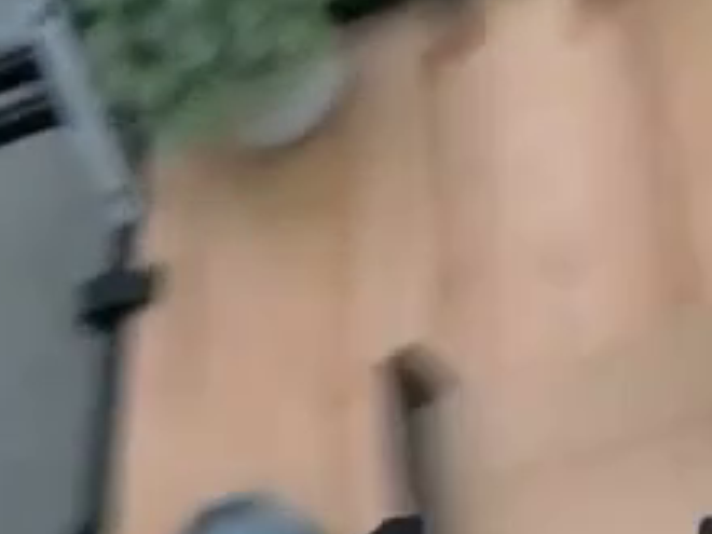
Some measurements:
Q: Could you tell me how far apart the surface at <354, 467> and the surface at <632, 425> really are? Round it.
A: ~0.24 m
Q: From where this photo was taken, how far away is the surface at <95, 137>? Round it.
A: ~0.71 m
Q: How far away does the surface at <632, 425> sit from the point where this was shot? Round it.
A: ~0.32 m
Q: distance from camera to the surface at <354, 467>? Round it.
A: ~0.54 m
